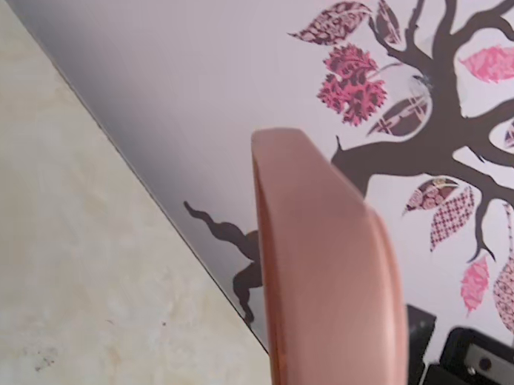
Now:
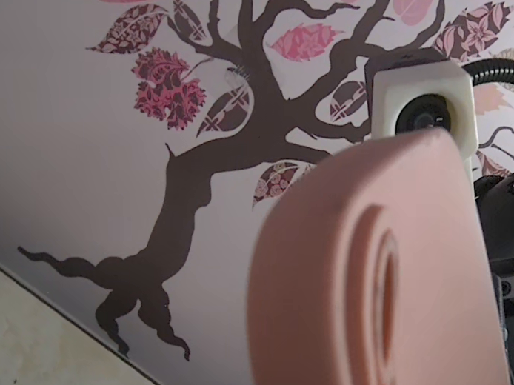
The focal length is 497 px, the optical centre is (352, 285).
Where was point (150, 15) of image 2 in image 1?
[354, 12]
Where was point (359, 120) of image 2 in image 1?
out of view
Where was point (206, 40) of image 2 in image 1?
[400, 45]
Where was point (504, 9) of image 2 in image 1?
out of view
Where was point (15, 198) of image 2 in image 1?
[193, 157]
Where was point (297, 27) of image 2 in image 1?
[493, 47]
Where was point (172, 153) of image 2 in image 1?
[340, 147]
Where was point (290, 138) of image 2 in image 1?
[457, 155]
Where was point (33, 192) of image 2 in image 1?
[209, 155]
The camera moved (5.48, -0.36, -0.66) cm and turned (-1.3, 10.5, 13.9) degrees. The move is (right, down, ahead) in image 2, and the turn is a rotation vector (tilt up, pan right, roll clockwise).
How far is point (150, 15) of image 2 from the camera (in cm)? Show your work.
In image 1: (354, 12)
Lens distortion: small, but non-square pixels can throw off triangulation
Depth ≈ 56.4 cm
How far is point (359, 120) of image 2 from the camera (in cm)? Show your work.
In image 1: out of view, so can't triangulate
Depth ≈ 62.9 cm
